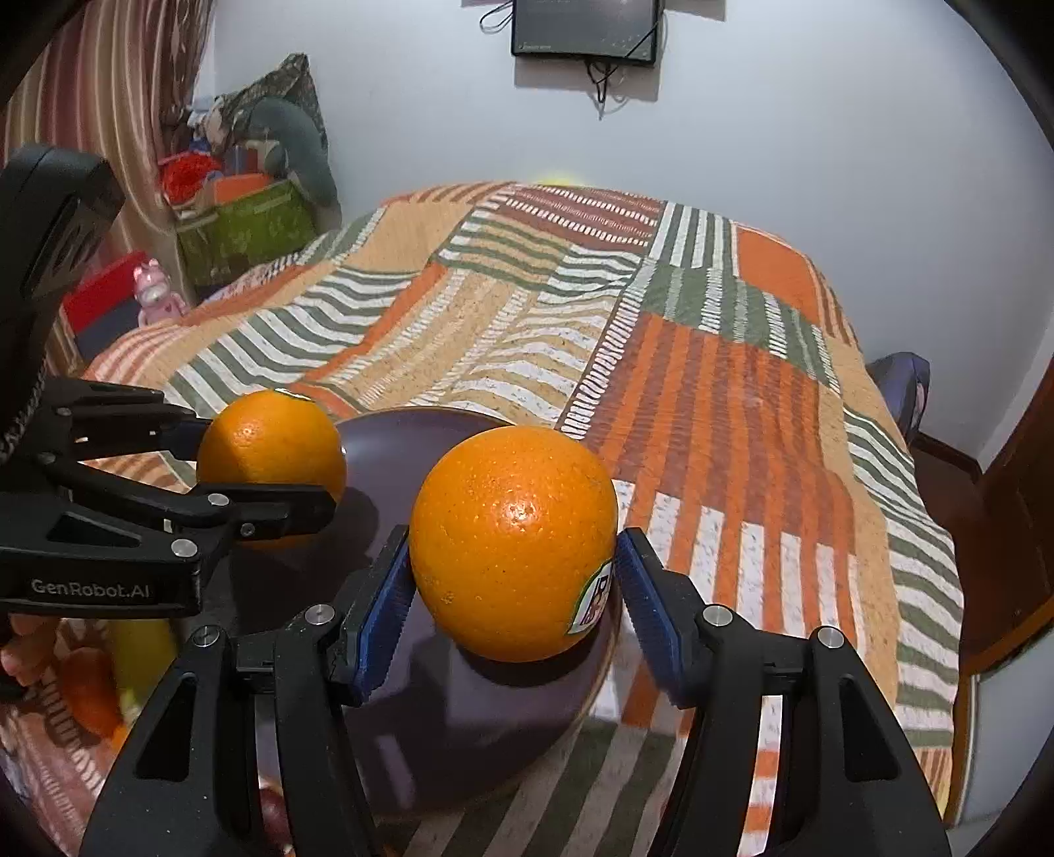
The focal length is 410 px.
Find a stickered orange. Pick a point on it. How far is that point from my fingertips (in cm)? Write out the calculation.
Where the fingertips would meet: at (517, 549), depth ~ 12.9 cm
Stickered orange: at (514, 519), depth ~ 9.3 cm
Forward = object depth - fingertip depth = 9.3 - 12.9 = -3.6 cm
Right of the fingertips ~ -0.1 cm
Down from the fingertips ~ -1.8 cm
Distance = sqrt(forward**2 + right**2 + down**2) = sqrt((-3.6)**2 + (-0.1)**2 + (-1.8)**2) = 4.0 cm
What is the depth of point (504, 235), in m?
0.392
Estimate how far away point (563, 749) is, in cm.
11.2
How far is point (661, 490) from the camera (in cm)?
19.1
